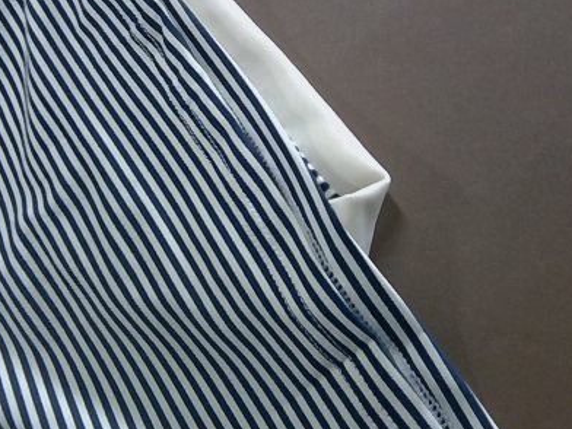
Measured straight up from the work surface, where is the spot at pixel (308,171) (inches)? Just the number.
0.7
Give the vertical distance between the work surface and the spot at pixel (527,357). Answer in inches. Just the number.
0.0
